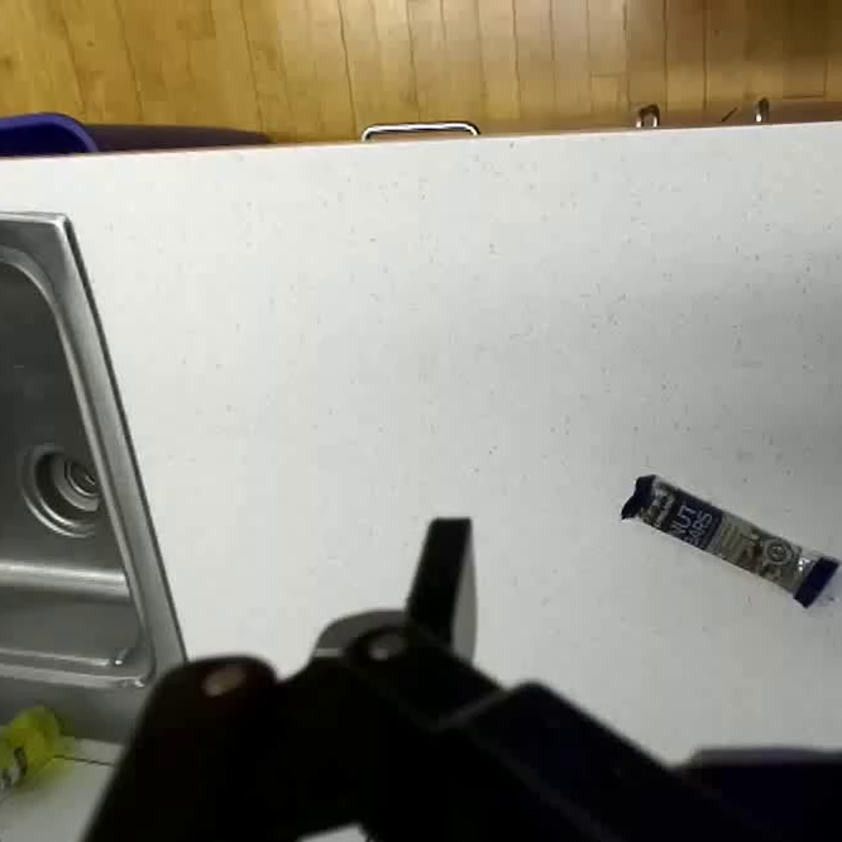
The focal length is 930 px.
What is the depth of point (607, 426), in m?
0.71
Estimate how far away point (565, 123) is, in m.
1.67
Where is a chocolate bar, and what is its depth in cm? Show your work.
Pixel: (728, 540)
Edges: (631, 495), (827, 586)
Apparent span = √((827 - 631)² + (586 - 495)²) = 216 px
True span ≈ 16.6 cm
Distance from the camera = focal length × true span / apparent span = 930 × 16.6 / 216 = 71.5 cm
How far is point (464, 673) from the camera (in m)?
0.11
